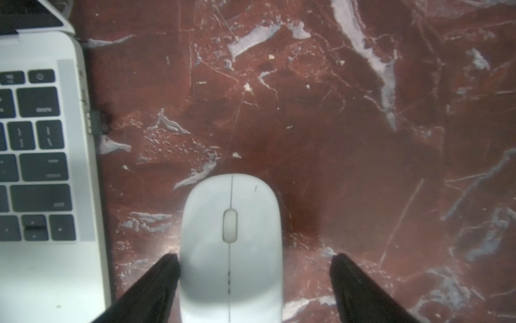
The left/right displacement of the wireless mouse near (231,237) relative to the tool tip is 0.5 inches to the left.
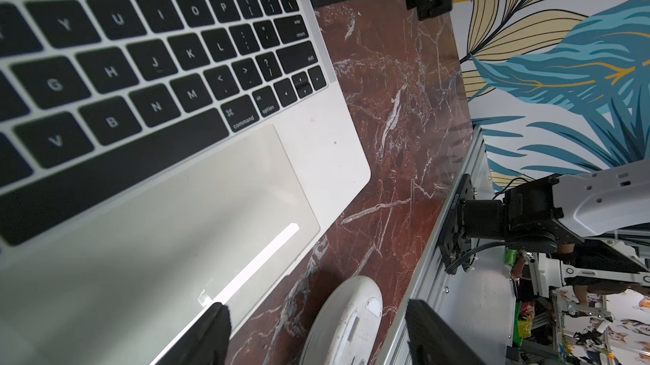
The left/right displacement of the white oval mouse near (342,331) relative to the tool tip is 0.6 inches to the right.
